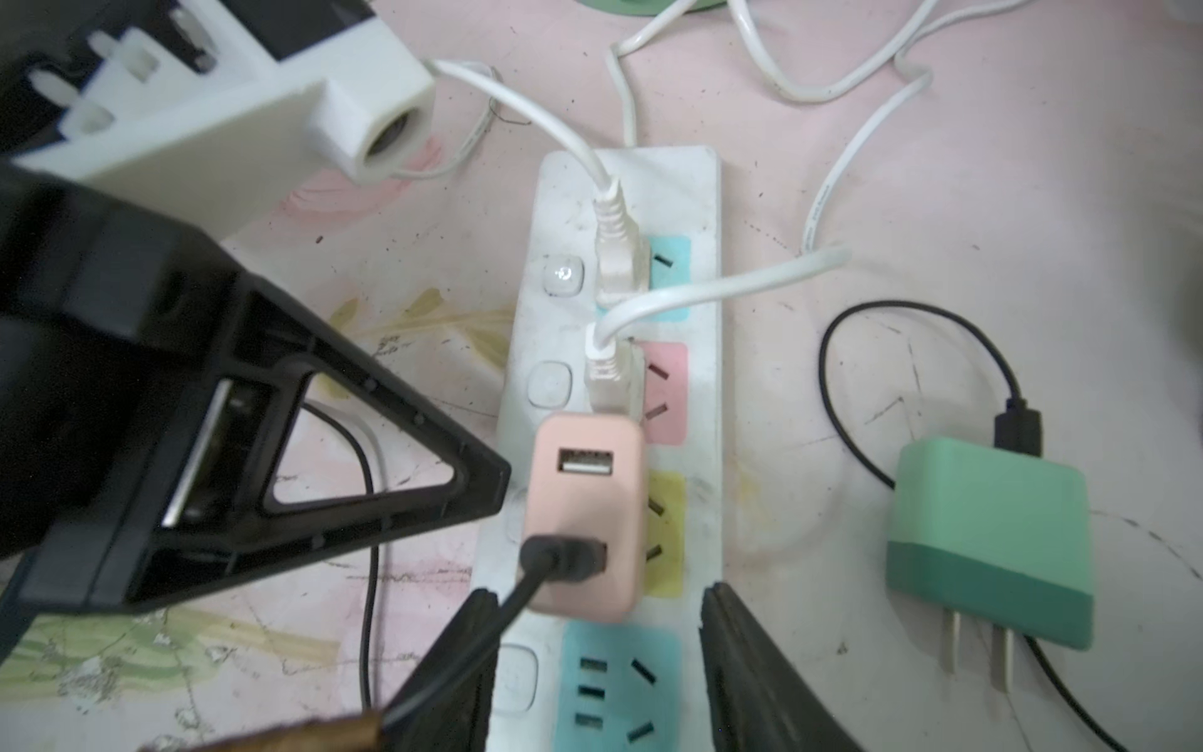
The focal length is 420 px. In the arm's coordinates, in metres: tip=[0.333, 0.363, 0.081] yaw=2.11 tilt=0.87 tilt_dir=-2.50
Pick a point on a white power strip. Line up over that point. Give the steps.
White power strip: at (707, 390)
Spot straight below the gripper: (598, 613)
Gap right in the picture ≈ 0.033 m
Gap up in the picture ≈ 0.059 m
Picture right, in the arm's axes = (cos(yaw), sin(yaw)) = (cos(2.11), sin(2.11)) = (-0.513, 0.858)
Picture up, in the arm's axes = (-sin(yaw), cos(yaw)) = (-0.858, -0.513)
Move = gap right * picture right + gap up * picture up = 0.033 * (-0.513, 0.858) + 0.059 * (-0.858, -0.513) = (-0.068, -0.002) m
Target = tip + move = (0.333, 0.363) + (-0.068, -0.002) = (0.265, 0.361) m
Length of the move = sqrt((-0.068)^2 + (-0.002)^2) = 0.068 m
Lined up already (within 0.02 m)? 0.068 >= 0.02, so no
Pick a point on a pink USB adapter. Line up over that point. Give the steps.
Pink USB adapter: at (585, 514)
Spot straight below the gripper: (598, 613)
Gap right in the picture ≈ -0.002 m
Gap up in the picture ≈ 0.019 m
Picture right, in the arm's axes = (cos(yaw), sin(yaw)) = (cos(2.11), sin(2.11)) = (-0.513, 0.858)
Picture up, in the arm's axes = (-sin(yaw), cos(yaw)) = (-0.858, -0.513)
Move = gap right * picture right + gap up * picture up = -0.002 * (-0.513, 0.858) + 0.019 * (-0.858, -0.513) = (-0.015, -0.011) m
Target = tip + move = (0.333, 0.363) + (-0.015, -0.011) = (0.318, 0.352) m
Length of the move = sqrt((-0.015)^2 + (-0.011)^2) = 0.019 m
Lined up already (within 0.02 m)? 0.019 < 0.02, so yes
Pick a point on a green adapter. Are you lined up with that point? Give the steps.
Green adapter: at (989, 546)
Spot straight below the gripper: (598, 613)
Gap right in the picture ≈ 0.106 m
Gap up in the picture ≈ 0.014 m
Picture right, in the arm's axes = (cos(yaw), sin(yaw)) = (cos(2.11), sin(2.11)) = (-0.513, 0.858)
Picture up, in the arm's axes = (-sin(yaw), cos(yaw)) = (-0.858, -0.513)
Move = gap right * picture right + gap up * picture up = 0.106 * (-0.513, 0.858) + 0.014 * (-0.858, -0.513) = (-0.066, 0.084) m
Target = tip + move = (0.333, 0.363) + (-0.066, 0.084) = (0.267, 0.447) m
Length of the move = sqrt((-0.066)^2 + 0.084^2) = 0.107 m
Lined up (within 0.02 m)? 0.107 >= 0.02, so no
